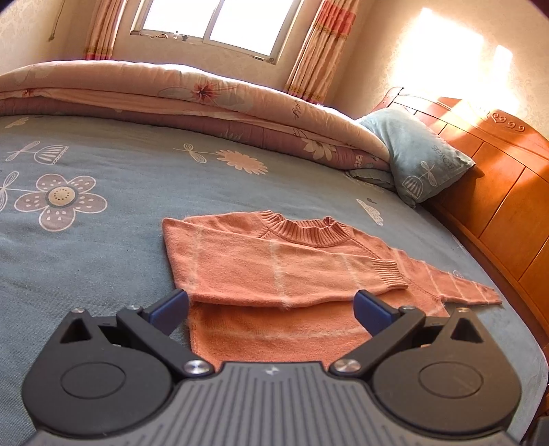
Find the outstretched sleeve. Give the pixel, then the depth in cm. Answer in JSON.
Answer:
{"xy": [459, 286], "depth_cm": 54.2}

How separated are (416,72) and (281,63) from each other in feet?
4.11

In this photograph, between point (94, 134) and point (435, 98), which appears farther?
point (435, 98)

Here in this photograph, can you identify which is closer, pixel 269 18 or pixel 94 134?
pixel 94 134

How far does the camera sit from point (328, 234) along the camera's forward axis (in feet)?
1.59

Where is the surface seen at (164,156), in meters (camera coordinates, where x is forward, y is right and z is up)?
(0.544, -0.251, 0.176)

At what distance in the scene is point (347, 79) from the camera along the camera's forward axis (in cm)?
207.4

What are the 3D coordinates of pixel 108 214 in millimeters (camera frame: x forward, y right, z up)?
(326, -245, 26)

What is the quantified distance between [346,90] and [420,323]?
252.3cm

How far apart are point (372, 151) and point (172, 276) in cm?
99.8

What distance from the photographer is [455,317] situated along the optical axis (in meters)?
0.08

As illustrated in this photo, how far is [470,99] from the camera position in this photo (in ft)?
2.99

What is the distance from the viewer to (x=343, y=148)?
978 mm

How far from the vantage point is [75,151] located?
0.43 meters

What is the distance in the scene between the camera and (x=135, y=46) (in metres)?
1.56

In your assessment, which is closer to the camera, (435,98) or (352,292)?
(352,292)

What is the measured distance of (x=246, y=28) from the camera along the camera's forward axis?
1816 millimetres

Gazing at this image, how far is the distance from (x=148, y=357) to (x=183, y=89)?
816 millimetres
